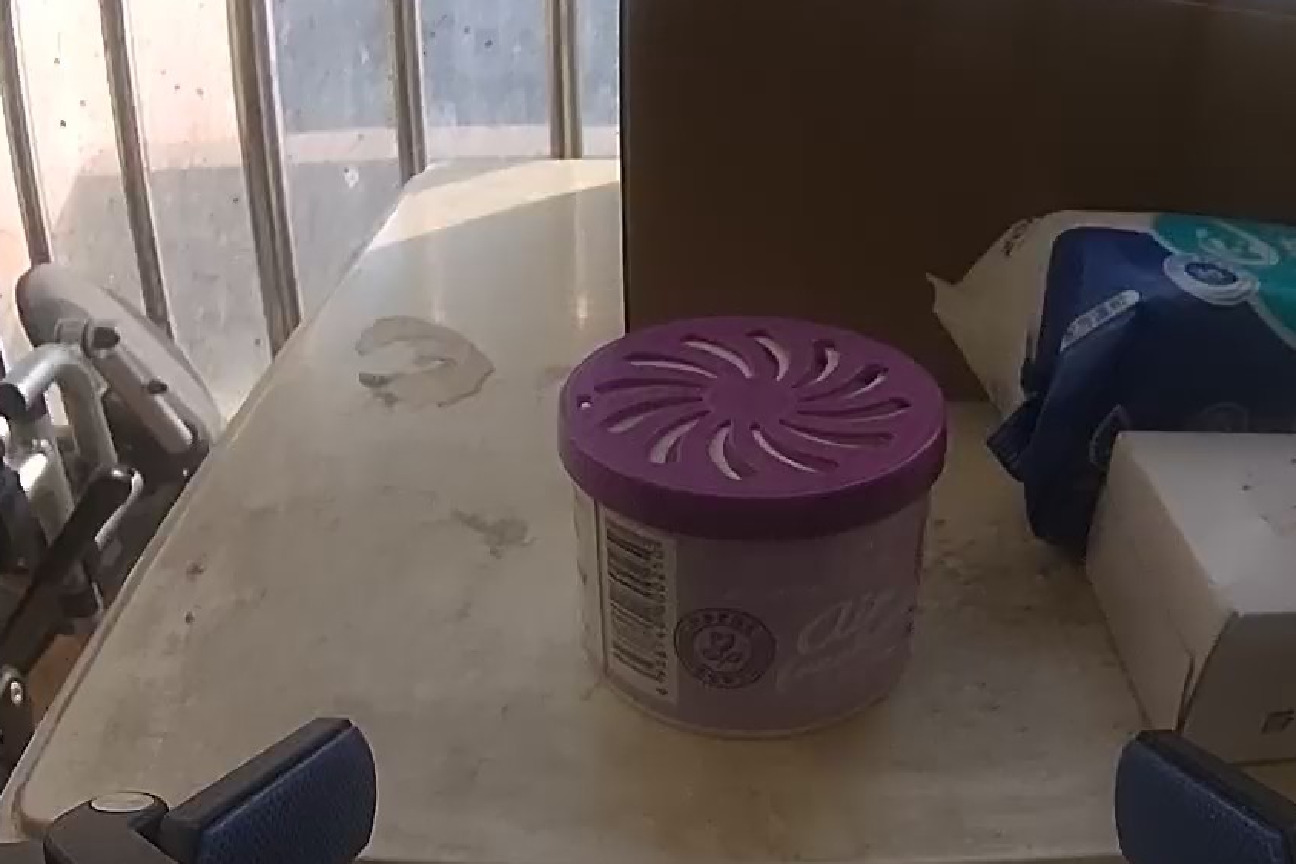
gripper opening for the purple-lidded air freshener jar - 0.062 m.
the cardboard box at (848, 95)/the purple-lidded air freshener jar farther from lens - The cardboard box.
